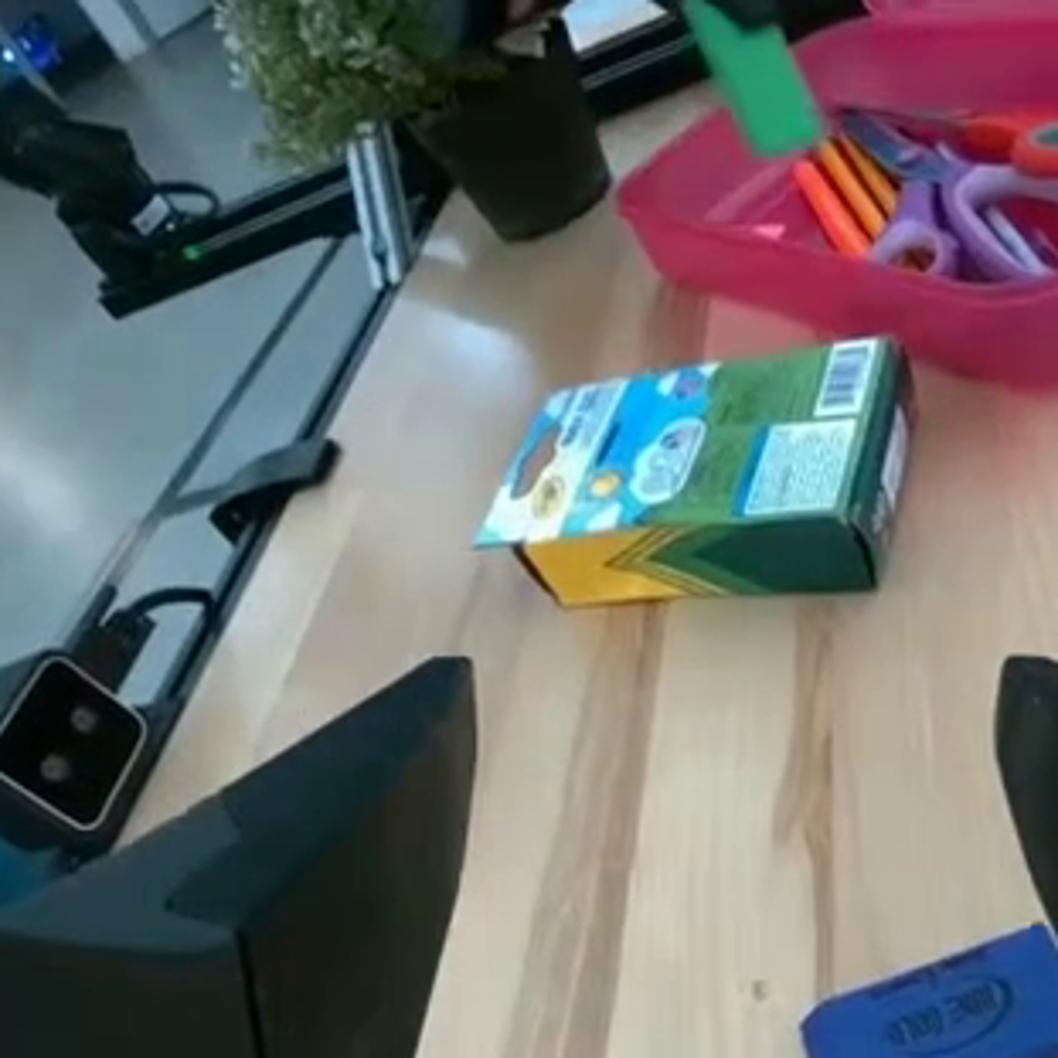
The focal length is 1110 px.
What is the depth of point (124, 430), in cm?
283.0
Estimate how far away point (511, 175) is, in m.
0.513
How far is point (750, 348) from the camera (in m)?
0.385
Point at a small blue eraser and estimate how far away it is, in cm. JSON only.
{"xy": [974, 1018], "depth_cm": 19.0}
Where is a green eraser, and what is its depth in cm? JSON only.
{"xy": [746, 49], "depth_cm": 28.2}
